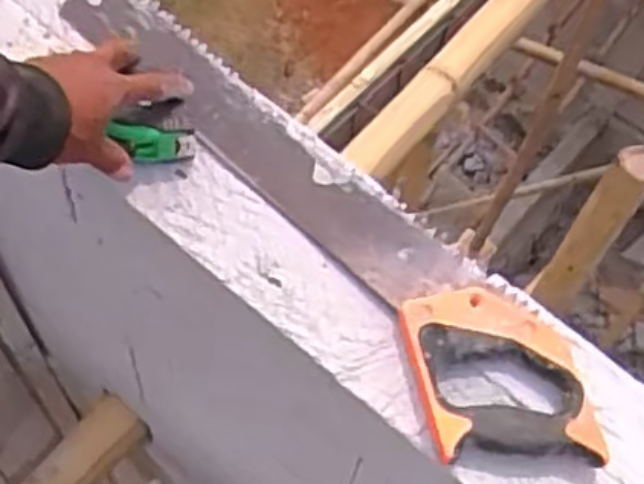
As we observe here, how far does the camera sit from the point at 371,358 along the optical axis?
690mm

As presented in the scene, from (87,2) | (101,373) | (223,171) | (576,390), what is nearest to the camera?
(576,390)

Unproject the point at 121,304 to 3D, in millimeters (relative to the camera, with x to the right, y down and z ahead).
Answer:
(-208, 65, 964)

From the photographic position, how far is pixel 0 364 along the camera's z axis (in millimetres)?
1488

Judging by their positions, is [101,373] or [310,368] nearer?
[310,368]

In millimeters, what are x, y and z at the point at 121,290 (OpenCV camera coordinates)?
(-202, 49, 935)

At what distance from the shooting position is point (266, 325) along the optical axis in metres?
0.71

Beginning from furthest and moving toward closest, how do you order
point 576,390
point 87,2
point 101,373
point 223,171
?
point 101,373
point 87,2
point 223,171
point 576,390

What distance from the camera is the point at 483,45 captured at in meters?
1.68

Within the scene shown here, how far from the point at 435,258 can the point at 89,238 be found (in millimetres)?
350

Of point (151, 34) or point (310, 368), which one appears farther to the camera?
point (151, 34)

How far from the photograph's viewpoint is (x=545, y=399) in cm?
67.0

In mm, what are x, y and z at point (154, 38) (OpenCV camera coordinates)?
(-143, -173, 810)

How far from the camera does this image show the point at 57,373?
146.2cm

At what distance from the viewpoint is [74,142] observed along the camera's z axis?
2.075 feet

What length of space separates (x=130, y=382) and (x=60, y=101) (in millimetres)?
647

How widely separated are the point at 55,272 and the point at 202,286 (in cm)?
35.9

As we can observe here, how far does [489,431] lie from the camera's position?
2.136 feet

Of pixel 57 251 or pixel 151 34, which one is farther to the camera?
pixel 57 251

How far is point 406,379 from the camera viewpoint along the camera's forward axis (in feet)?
2.24

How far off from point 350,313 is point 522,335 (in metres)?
0.13

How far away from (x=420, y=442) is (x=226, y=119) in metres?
0.30

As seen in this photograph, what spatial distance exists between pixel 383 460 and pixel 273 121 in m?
0.28
